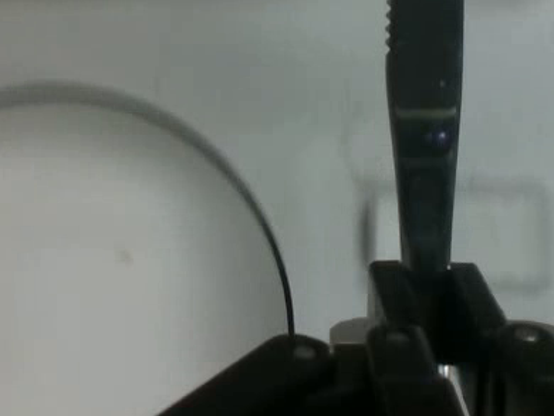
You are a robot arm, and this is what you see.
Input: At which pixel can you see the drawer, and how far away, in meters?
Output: no drawer in this image
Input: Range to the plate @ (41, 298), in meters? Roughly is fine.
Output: 0.34 m
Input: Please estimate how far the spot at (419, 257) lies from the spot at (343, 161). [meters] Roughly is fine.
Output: 0.17 m
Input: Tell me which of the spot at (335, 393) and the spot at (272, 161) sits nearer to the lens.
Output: the spot at (335, 393)
